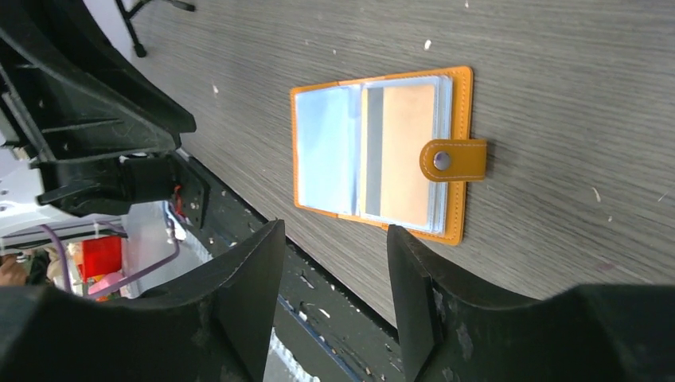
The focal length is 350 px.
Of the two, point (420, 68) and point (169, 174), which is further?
point (169, 174)

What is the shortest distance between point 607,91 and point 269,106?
261 mm

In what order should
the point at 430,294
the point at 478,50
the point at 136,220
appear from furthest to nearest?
the point at 136,220 → the point at 478,50 → the point at 430,294

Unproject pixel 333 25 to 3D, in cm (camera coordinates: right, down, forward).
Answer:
(-0.5, -12.6, 26.0)

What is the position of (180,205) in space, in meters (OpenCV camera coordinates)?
(-0.227, 0.019, 0.490)

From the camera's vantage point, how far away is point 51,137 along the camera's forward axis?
220 millimetres

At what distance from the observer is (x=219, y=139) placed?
0.408m

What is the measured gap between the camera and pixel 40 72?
209 mm

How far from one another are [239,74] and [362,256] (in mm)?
231

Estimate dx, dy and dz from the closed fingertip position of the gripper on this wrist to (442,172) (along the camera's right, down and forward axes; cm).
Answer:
(5.5, -2.7, 2.4)

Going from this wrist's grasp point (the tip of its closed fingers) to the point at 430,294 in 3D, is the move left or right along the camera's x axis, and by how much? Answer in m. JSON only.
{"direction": "right", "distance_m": 0.024}

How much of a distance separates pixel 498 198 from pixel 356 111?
11.0cm

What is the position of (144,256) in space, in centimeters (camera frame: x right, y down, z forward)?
(-38.7, 12.8, 67.7)

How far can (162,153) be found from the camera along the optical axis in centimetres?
51.4

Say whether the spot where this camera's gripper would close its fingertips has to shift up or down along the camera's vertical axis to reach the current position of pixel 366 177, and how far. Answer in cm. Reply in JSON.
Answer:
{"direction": "up", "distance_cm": 2.7}

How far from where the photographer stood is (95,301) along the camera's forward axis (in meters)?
0.041

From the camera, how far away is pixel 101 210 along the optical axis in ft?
1.343

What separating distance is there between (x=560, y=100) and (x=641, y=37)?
0.116 ft

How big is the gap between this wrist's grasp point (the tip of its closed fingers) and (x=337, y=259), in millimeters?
144

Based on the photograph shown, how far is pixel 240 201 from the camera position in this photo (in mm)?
393

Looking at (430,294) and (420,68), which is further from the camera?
(420,68)

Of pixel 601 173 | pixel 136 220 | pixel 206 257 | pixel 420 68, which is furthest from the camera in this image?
pixel 136 220

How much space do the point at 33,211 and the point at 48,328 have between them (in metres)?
0.456

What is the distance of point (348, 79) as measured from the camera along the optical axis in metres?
0.256

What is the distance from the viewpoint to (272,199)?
34.5 centimetres

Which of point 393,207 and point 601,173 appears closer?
point 601,173

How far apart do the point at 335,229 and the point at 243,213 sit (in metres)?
0.146
